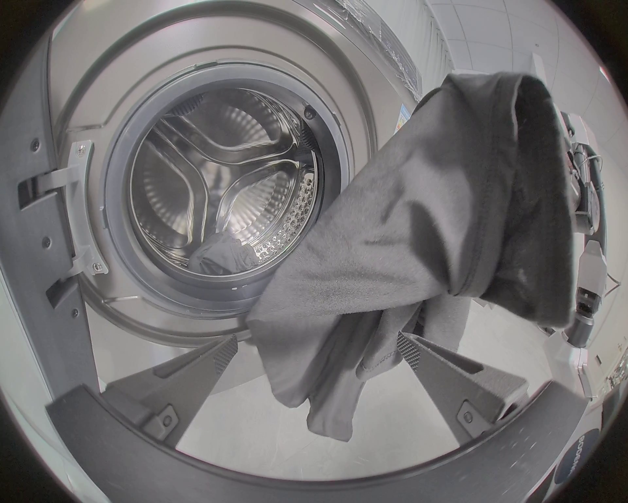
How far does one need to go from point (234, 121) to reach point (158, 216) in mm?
295

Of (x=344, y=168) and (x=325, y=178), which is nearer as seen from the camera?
(x=344, y=168)

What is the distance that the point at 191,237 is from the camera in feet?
1.300

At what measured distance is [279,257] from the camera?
0.343 meters

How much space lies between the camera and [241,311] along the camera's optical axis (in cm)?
24.8

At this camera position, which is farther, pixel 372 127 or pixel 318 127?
pixel 372 127

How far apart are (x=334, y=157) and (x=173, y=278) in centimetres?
29.1

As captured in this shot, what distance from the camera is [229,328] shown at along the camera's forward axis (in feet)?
0.829

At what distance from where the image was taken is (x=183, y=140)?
277 mm

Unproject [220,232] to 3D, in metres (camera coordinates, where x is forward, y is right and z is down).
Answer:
(0.433, -0.256, -0.054)

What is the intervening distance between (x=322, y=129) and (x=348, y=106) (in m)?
0.055

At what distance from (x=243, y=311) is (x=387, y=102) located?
1.364 ft

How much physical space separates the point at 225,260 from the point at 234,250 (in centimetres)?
3.2

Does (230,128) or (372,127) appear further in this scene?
(230,128)

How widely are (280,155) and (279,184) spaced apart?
8.6cm

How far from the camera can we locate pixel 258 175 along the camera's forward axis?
438 mm

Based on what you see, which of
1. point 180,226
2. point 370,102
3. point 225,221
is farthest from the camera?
point 225,221

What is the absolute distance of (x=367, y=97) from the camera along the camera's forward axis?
0.189m

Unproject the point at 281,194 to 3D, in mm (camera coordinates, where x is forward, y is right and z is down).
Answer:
(501, -100, -174)

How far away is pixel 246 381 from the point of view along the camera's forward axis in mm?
378

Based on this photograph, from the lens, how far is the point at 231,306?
9.27 inches

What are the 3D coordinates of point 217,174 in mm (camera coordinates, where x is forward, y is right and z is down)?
(359, -235, -189)

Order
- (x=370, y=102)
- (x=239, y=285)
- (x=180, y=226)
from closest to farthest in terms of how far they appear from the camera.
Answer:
(x=370, y=102) → (x=239, y=285) → (x=180, y=226)
